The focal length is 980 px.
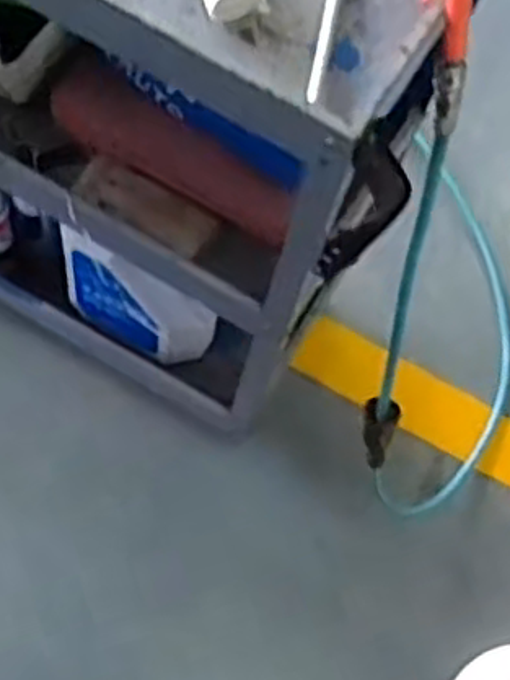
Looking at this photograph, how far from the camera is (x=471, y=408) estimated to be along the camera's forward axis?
5.162 ft

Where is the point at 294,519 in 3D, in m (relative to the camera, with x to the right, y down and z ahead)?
(0.057, 0.266, 1.431)

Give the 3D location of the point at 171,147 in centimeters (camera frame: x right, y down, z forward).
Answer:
(-9.7, -21.9, 114.0)

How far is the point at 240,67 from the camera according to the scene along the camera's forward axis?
778 millimetres

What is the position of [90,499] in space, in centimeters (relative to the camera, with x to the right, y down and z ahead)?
(-24.4, 23.7, 141.6)

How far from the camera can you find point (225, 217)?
1138 mm

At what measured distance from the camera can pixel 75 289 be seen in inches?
54.78

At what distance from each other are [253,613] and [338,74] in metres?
0.813

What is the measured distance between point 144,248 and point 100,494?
475 mm

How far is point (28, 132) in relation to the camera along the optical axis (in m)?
1.189

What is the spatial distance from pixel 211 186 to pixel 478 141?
0.850m

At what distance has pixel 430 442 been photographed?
5.109 feet

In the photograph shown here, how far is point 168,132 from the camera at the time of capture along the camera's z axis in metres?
1.141

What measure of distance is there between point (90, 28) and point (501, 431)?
0.987m

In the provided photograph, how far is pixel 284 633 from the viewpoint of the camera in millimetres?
1378

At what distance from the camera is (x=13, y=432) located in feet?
4.808

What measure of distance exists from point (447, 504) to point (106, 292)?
0.612 meters
